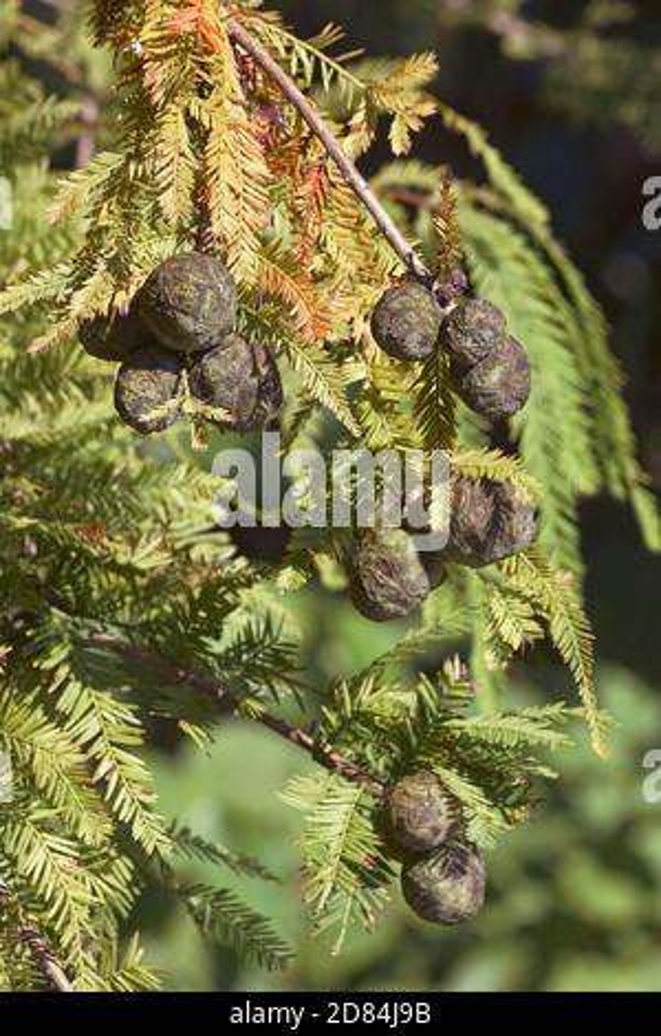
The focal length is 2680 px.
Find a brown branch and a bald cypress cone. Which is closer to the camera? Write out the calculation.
Brown branch: at (234, 706), depth ~ 74.3 cm
Bald cypress cone: at (190, 303), depth ~ 63.4 cm
Depths: 63.4 < 74.3
Answer: bald cypress cone
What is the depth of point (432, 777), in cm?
70.6
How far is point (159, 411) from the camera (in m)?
0.647
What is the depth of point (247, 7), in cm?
71.0
